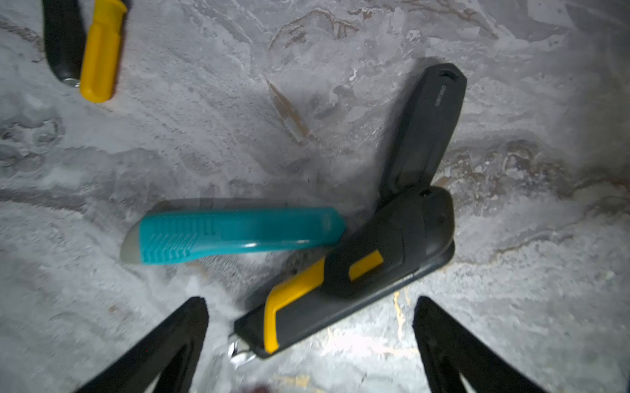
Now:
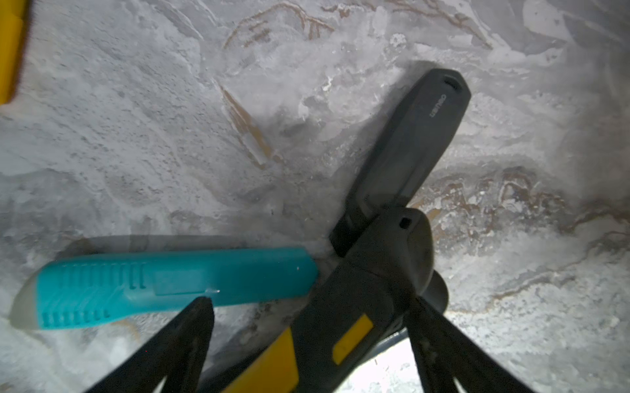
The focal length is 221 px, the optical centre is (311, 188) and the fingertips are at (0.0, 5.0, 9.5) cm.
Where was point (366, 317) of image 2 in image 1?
[378, 252]
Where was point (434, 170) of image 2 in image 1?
[446, 148]
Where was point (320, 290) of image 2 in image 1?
[348, 239]
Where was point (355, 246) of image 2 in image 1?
[382, 210]
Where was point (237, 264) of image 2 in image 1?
[283, 218]
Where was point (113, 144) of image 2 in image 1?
[186, 128]
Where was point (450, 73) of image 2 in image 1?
[448, 67]
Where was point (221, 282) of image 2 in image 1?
[270, 232]
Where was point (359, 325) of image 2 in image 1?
[372, 256]
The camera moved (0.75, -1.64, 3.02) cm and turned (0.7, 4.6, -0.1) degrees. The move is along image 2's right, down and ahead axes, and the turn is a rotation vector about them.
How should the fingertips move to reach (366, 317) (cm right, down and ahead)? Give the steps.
In image 1: (378, 252)
Lens distortion: small
Without the rotation = (378, 252) rotated by (-0.7, -4.6, 0.1) degrees = (359, 254)
Disparity in y = 254 - 317 = -63 px
Pixels from centre = 254 - 188 = 66 px
Depth = (focal length · move down - pixels from centre · move ahead) / disparity = (221 · (-1.64) - 66 · 3.02) / (-63) = (-362.44 - 199.32) / (-63) = -561.76 / (-63) = 8.9 cm
Right of the camera ≈ 2.2 cm
Down from the camera ≈ 4.9 cm
Offset = (right, down, depth) - fingertips = (2.2, 4.9, 8.9) - (0.0, 5.0, 9.5) = (2.2, -0.1, -0.6) cm
If I closed now, would that point be between the fingertips? maybe
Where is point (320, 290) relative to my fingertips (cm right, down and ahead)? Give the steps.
In image 1: (348, 239)
Lens distortion: small
Without the rotation = (348, 239) rotated by (-0.7, -4.6, 0.1) degrees = (330, 241)
Disparity in y = 241 - 290 = -49 px
Pixels from centre = 241 - 188 = 53 px
Depth = (focal length · move down - pixels from centre · move ahead) / disparity = (221 · (-1.64) - 53 · 3.02) / (-49) = (-362.44 - 160.06) / (-49) = -522.5 / (-49) = 10.7 cm
Right of the camera ≈ 0.4 cm
Down from the camera ≈ 4.7 cm
Offset = (right, down, depth) - fingertips = (0.4, 4.7, 10.7) - (0.0, 5.0, 9.5) = (0.4, -0.3, 1.2) cm
If I closed now, would that point be between the fingertips? maybe
